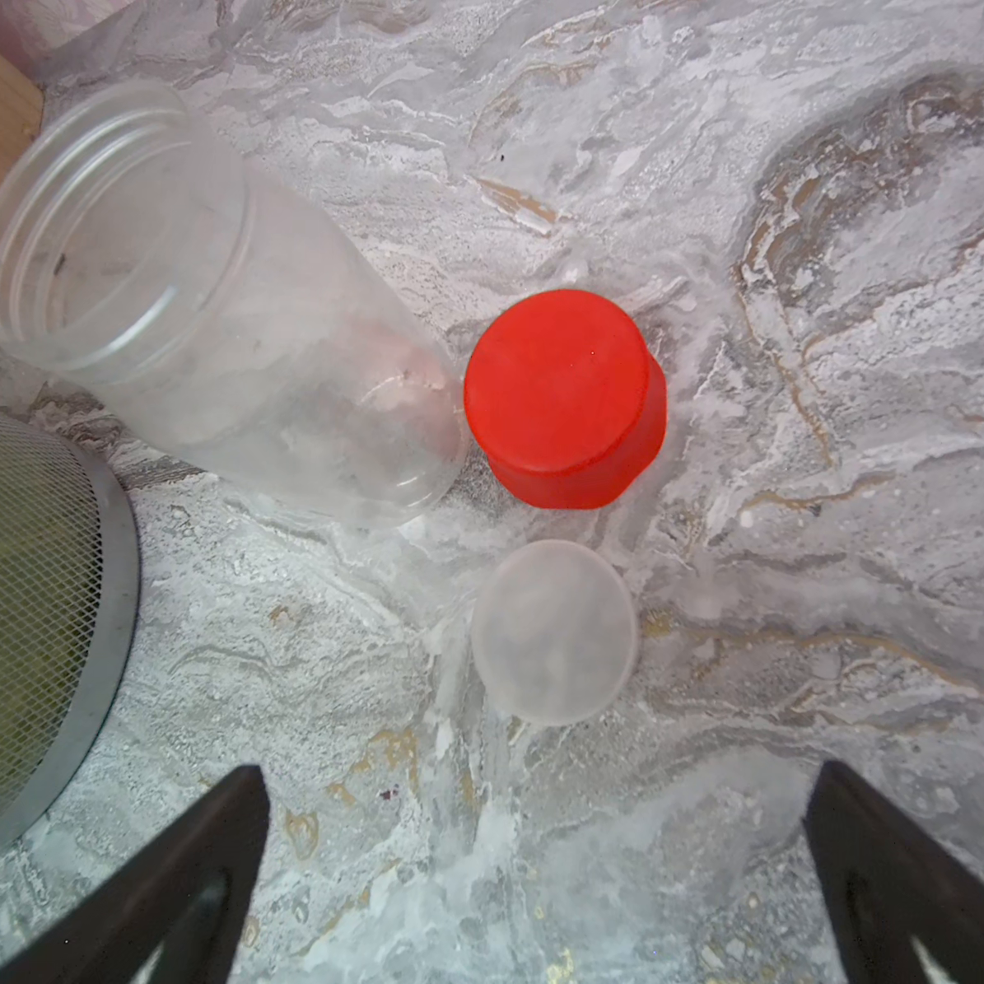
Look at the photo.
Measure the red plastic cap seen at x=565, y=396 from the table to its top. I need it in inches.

It stands 1.2 in high.

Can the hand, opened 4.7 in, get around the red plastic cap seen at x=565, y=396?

yes

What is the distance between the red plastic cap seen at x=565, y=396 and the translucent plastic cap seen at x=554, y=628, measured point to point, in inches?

Around 2.9 in.

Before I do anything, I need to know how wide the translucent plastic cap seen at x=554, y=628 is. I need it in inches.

Best guess: 2.3 in.

